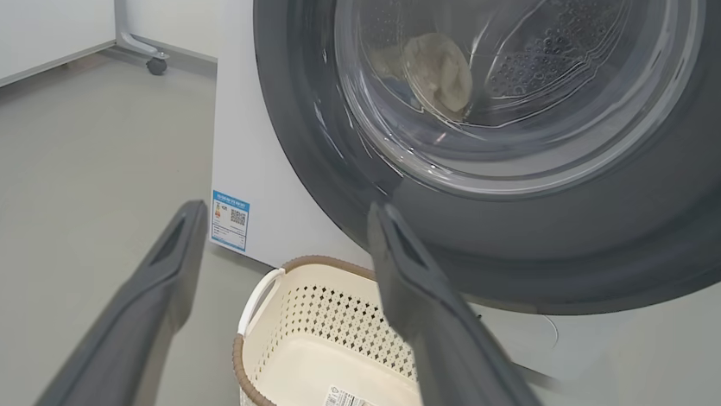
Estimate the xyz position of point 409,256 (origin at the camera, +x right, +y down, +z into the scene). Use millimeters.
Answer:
(10, 11, 92)

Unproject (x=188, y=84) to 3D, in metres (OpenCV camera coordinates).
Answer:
(-0.523, -0.360, 1.198)

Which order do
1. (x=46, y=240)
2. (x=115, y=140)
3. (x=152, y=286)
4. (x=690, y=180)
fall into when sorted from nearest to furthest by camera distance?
(x=152, y=286), (x=690, y=180), (x=46, y=240), (x=115, y=140)

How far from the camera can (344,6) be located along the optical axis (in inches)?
18.01

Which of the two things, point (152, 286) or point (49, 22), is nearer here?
point (152, 286)

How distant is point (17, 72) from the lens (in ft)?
2.956

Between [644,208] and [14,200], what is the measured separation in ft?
3.162

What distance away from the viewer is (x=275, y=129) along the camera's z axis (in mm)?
515

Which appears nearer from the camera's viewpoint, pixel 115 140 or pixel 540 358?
pixel 540 358

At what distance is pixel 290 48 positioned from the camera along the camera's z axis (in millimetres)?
460

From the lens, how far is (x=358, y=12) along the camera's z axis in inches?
18.38

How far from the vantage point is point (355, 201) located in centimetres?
53.6

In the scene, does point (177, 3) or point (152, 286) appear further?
point (177, 3)

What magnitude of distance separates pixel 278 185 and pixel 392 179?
17.8cm

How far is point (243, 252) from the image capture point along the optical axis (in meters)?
0.706

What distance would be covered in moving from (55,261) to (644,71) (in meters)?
0.825

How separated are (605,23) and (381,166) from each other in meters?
0.265

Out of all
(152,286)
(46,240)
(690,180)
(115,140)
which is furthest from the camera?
(115,140)

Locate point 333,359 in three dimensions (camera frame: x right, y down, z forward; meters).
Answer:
(-0.040, 0.224, 0.632)

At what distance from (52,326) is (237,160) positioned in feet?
1.169

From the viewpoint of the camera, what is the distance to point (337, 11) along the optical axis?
18.07 inches

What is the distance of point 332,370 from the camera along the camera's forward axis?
2.031ft

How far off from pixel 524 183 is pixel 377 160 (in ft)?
0.527
